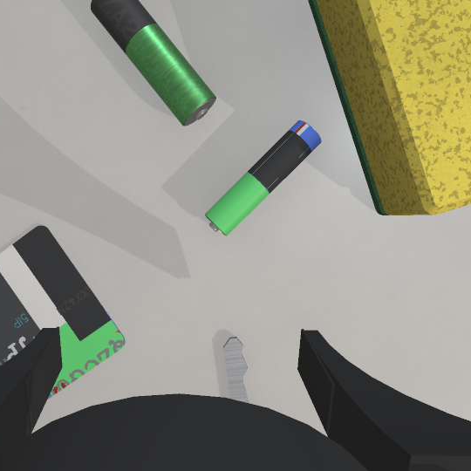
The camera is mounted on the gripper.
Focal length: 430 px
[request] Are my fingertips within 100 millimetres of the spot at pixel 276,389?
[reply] Yes.
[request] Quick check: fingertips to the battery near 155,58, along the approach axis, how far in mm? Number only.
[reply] 33
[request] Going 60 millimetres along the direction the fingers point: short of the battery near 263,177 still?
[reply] No.
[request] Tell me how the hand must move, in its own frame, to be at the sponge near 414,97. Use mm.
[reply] right: 59 / up: 71 / forward: 1
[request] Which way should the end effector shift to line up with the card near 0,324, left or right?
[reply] left
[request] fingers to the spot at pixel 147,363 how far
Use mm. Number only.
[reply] 33
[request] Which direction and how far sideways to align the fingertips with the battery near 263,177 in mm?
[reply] right: 27
